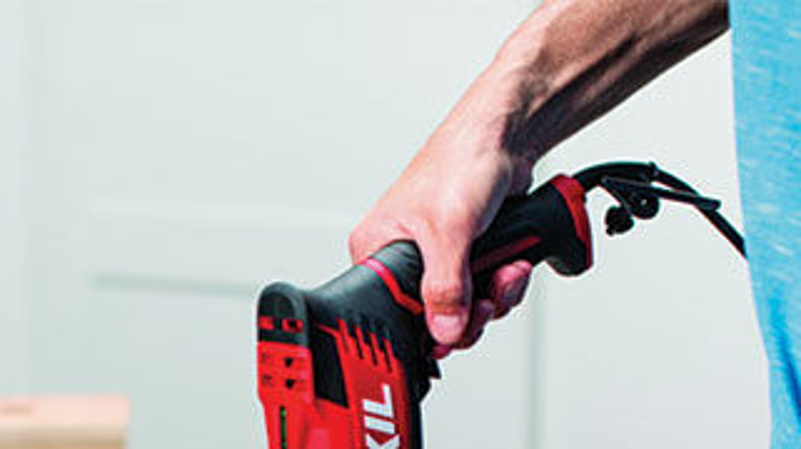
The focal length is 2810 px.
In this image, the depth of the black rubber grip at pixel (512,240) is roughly 145 centimetres.
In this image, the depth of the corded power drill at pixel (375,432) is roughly 135 centimetres.
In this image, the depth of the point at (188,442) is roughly 309 centimetres.
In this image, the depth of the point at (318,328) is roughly 134 centimetres.
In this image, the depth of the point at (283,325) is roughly 134 centimetres.
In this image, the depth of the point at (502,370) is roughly 276 centimetres.
